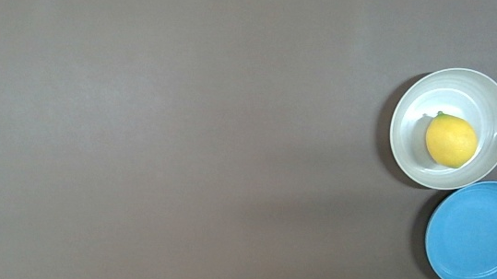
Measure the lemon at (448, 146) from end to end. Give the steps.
True span ≈ 7.2 cm
Opposite edges: (443, 164), (458, 118)
Span in pixels = √((458 - 443)² + (164 - 118)²) = 48 px
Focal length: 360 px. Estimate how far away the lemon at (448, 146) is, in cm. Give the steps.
Distance = focal length · true span / span in pixels = 360 · 7.2 / 48 = 54.0 cm
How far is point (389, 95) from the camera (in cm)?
59.7
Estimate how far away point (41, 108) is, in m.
0.605
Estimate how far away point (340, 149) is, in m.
0.611
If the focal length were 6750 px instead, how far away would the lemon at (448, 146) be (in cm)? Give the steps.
Distance = focal length · true span / span in pixels = 6750 · 7.2 / 48 = 1012.5 cm
